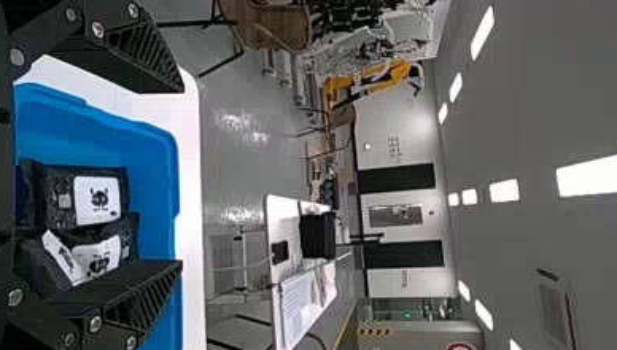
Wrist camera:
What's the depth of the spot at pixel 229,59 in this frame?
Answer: It's roughly 204.6 cm from the lens.
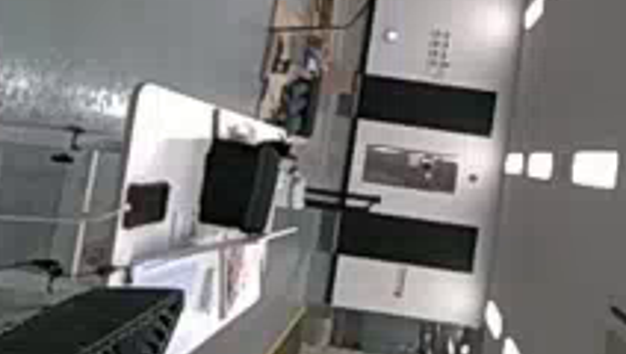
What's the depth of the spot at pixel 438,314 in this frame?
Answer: It's roughly 862.1 cm from the lens.
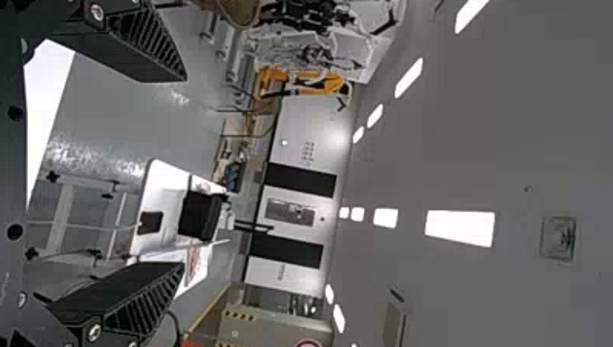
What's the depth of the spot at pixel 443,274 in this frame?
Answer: It's roughly 314.2 cm from the lens.
